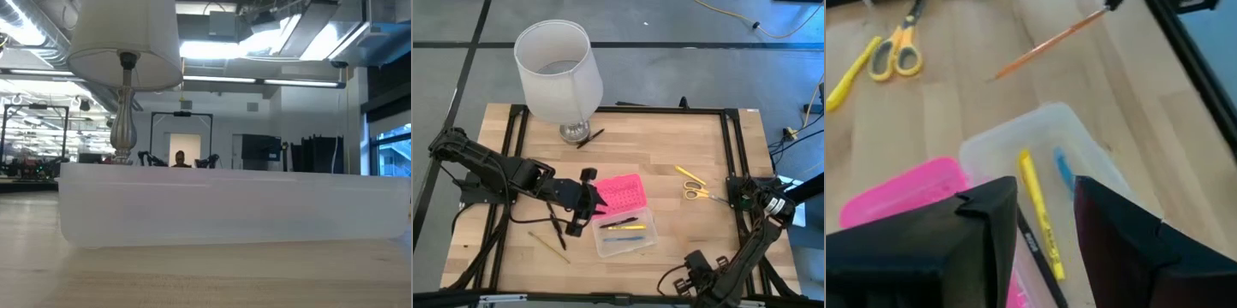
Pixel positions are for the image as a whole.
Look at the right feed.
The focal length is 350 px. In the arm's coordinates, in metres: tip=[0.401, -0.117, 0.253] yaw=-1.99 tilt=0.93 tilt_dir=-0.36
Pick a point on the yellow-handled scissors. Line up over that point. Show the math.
Yellow-handled scissors: pixel (898, 46)
Where the gripper would land: (1039, 301)
Gap right in the picture ≈ -0.180 m
Gap up in the picture ≈ 0.331 m
Picture right, in the arm's axes = (cos(yaw), sin(yaw)) = (cos(-1.99), sin(-1.99)) = (-0.407, -0.913)
Picture up, in the arm's axes = (-sin(yaw), cos(yaw)) = (0.913, -0.407)
Move = gap right × picture right + gap up × picture up = -0.180 × (-0.407, -0.913) + 0.331 × (0.913, -0.407) = (0.375, 0.030) m
Target = tip + move = (0.401, -0.117) + (0.375, 0.030) = (0.776, -0.087) m
Distance to move = √(0.375² + 0.030²) = 0.376 m
Already lined up (within 0.02 m)? 0.376 ≥ 0.02, so no
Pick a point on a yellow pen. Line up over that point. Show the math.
Yellow pen: pixel (1039, 212)
Where the gripper would land: (1039, 301)
Gap right in the picture ≈ 0.005 m
Gap up in the picture ≈ 0.080 m
Picture right, in the arm's axes = (cos(yaw), sin(yaw)) = (cos(-1.99), sin(-1.99)) = (-0.407, -0.913)
Picture up, in the arm's axes = (-sin(yaw), cos(yaw)) = (0.913, -0.407)
Move = gap right × picture right + gap up × picture up = 0.005 × (-0.407, -0.913) + 0.080 × (0.913, -0.407) = (0.071, -0.037) m
Target = tip + move = (0.401, -0.117) + (0.071, -0.037) = (0.472, -0.154) m
Distance to move = √(0.071² + (-0.037)²) = 0.080 m
Already lined up (within 0.02 m)? 0.080 ≥ 0.02, so no
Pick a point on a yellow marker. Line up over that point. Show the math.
Yellow marker: pixel (850, 74)
Where the gripper would land: (1039, 301)
Gap right in the picture ≈ -0.242 m
Gap up in the picture ≈ 0.286 m
Picture right, in the arm's axes = (cos(yaw), sin(yaw)) = (cos(-1.99), sin(-1.99)) = (-0.407, -0.913)
Picture up, in the arm's axes = (-sin(yaw), cos(yaw)) = (0.913, -0.407)
Move = gap right × picture right + gap up × picture up = -0.242 × (-0.407, -0.913) + 0.286 × (0.913, -0.407) = (0.360, 0.105) m
Target = tip + move = (0.401, -0.117) + (0.360, 0.105) = (0.761, -0.012) m
Distance to move = √(0.360² + 0.105²) = 0.375 m
Already lined up (within 0.02 m)? 0.375 ≥ 0.02, so no
